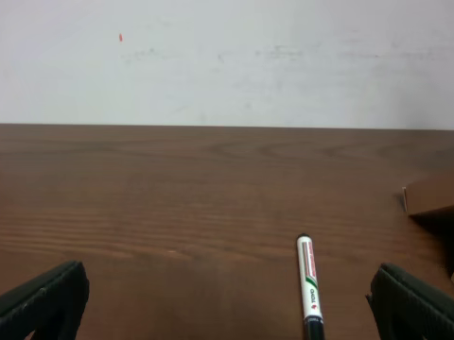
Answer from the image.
How far does the arm still need to advance before the fingertips are even with the box near [452, 196]? Give it in inches. Round it.
=> 7 inches
How far do I shift left or right to line up with the box near [452, 196]? Give it in inches. Round it.
=> 9 inches right
